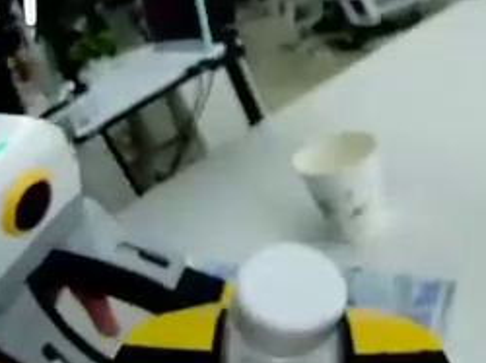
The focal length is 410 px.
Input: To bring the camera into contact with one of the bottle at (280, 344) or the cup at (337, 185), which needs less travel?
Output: The bottle
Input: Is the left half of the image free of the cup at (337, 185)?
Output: Yes
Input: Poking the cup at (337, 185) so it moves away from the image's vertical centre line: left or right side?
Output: Left
